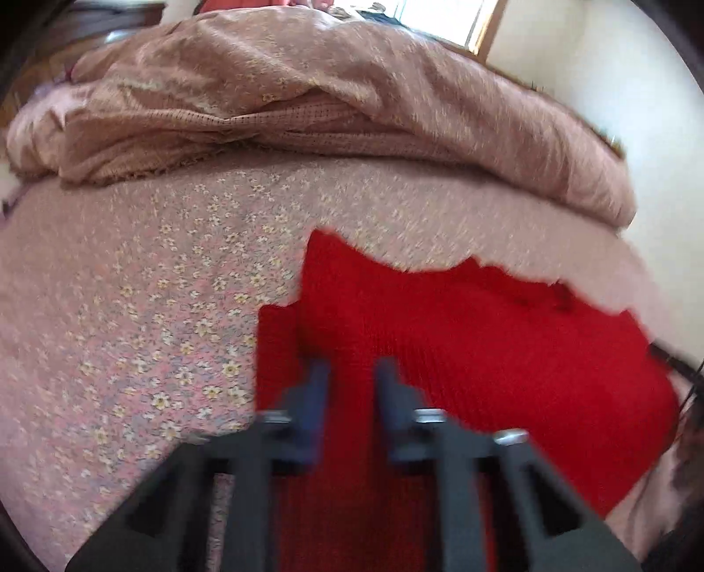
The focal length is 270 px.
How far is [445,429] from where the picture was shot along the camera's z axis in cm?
6.8

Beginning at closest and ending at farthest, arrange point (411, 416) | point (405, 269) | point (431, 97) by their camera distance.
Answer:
point (411, 416), point (405, 269), point (431, 97)

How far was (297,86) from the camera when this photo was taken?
19.8 cm

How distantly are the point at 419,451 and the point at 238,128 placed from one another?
0.316 metres

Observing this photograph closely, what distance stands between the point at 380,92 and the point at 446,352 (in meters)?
0.264

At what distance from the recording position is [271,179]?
0.816ft

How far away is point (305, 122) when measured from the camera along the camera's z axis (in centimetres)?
24.5

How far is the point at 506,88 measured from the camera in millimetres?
254

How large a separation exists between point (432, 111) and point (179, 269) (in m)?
0.307

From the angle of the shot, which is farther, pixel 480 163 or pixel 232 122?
pixel 480 163

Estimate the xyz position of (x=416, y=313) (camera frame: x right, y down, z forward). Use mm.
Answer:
(42, 12, 173)

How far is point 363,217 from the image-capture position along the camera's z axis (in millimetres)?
242

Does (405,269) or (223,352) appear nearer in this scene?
(223,352)

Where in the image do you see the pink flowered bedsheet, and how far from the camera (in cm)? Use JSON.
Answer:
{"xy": [131, 308], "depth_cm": 14.8}

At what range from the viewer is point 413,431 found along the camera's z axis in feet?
0.231

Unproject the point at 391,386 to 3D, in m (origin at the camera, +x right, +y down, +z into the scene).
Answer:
(0.014, 0.032, 0.092)

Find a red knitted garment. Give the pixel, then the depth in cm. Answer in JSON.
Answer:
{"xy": [462, 347], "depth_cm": 15.2}

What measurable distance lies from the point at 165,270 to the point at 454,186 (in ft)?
1.102

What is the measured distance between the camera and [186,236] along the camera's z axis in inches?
7.66
